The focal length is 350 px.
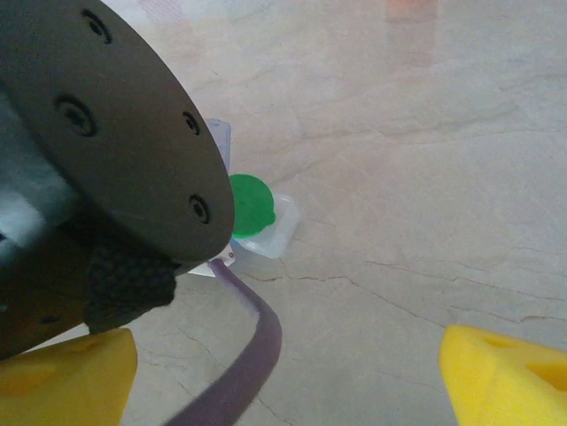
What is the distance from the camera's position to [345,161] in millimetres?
258

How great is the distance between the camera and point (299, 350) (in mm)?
192

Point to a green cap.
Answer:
[250,205]

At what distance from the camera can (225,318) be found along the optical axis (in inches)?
8.48

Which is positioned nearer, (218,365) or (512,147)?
(218,365)

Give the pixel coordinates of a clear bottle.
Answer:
(276, 232)

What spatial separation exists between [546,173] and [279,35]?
29.3cm

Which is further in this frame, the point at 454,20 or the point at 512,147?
the point at 454,20

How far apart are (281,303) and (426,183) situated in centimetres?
12.3

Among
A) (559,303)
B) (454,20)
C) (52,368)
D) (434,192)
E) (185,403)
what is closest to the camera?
(52,368)

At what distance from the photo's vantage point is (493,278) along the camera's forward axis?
0.185 metres

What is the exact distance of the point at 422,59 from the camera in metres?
0.297

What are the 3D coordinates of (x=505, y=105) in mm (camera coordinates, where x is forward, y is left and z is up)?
(246, -161, 78)

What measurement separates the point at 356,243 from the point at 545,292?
0.099 meters

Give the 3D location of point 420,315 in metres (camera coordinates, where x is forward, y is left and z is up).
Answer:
(0.185, -0.075, -0.054)

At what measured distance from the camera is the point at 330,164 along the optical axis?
26.0 centimetres

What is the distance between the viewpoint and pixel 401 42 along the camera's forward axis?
1.040 ft

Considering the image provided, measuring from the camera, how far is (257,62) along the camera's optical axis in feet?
1.195
